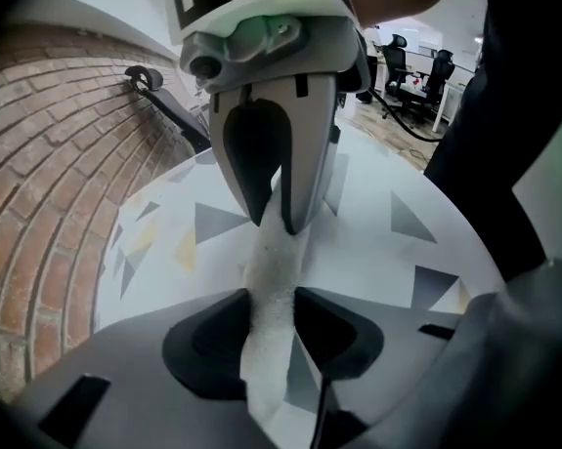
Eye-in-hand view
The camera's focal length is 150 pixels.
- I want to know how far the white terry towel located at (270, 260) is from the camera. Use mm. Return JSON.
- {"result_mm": 105}
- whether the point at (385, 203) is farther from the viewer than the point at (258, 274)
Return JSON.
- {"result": true}
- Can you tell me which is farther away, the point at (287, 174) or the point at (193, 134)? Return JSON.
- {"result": "point at (193, 134)"}
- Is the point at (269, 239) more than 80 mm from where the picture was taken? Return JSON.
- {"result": true}
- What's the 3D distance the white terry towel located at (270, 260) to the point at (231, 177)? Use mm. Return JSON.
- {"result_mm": 73}
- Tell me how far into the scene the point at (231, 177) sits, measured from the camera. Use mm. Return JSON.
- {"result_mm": 112}
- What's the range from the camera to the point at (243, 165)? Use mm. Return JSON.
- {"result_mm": 107}
